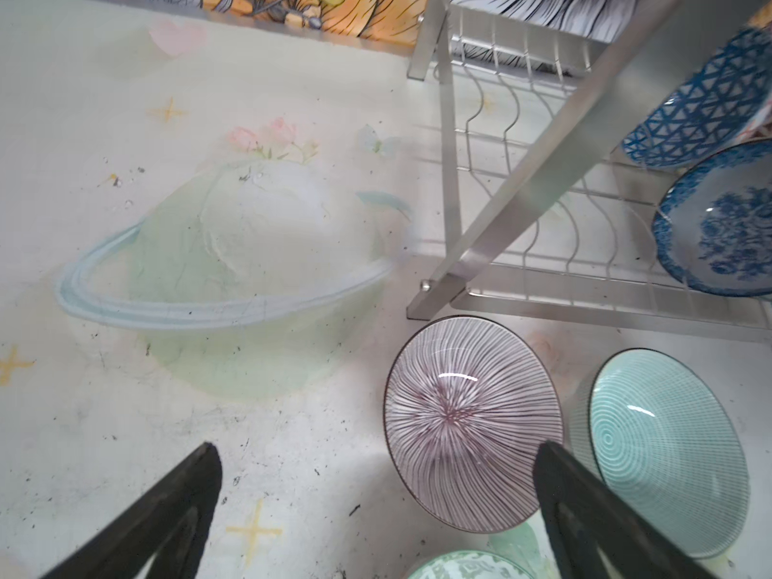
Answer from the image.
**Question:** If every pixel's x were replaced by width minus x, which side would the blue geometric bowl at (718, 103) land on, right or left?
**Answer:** Left

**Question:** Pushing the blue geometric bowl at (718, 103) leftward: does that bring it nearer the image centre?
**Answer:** Yes

